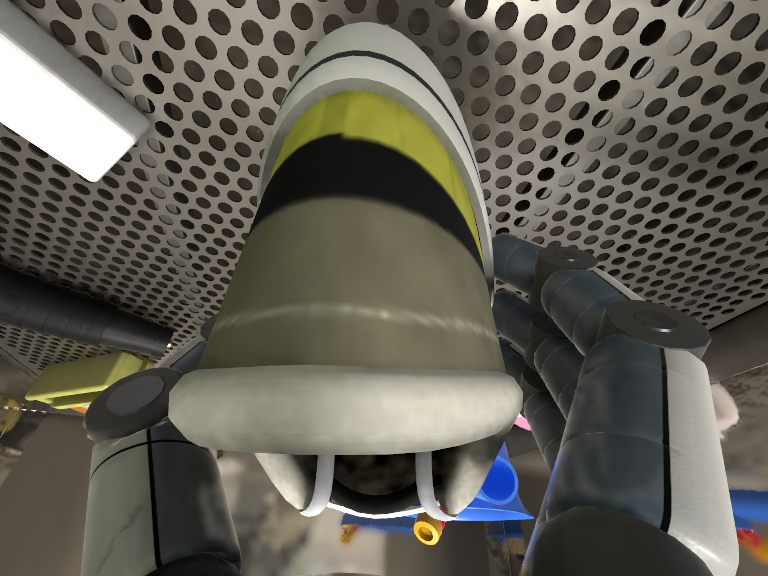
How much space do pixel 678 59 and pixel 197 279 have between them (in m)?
0.307

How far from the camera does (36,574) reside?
0.364 m

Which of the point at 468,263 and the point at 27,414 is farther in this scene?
the point at 27,414

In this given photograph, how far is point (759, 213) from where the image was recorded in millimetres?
280

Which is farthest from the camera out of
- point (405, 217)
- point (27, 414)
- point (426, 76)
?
point (27, 414)

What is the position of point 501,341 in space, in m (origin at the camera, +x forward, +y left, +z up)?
(0.139, -0.048, -0.022)

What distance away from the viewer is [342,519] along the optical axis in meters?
0.465

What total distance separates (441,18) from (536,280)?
108mm

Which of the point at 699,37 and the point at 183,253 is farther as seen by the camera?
the point at 183,253

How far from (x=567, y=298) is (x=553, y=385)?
27 mm

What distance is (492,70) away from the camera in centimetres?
14.4

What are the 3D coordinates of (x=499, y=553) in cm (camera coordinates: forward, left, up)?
(49.2, -16.7, -38.4)

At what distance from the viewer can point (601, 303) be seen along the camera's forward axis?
0.078 meters

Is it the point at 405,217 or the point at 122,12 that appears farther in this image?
the point at 122,12

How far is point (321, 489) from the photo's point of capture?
3.88 inches

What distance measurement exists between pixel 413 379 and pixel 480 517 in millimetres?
465

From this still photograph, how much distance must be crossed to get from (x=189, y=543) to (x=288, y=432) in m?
0.044

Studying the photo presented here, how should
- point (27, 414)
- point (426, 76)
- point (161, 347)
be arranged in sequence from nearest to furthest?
1. point (426, 76)
2. point (161, 347)
3. point (27, 414)

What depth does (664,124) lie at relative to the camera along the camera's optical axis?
15.9 cm

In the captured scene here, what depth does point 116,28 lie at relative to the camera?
0.138 metres

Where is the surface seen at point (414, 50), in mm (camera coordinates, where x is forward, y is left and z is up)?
(80, -7, 56)

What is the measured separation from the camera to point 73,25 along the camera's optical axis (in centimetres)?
13.7
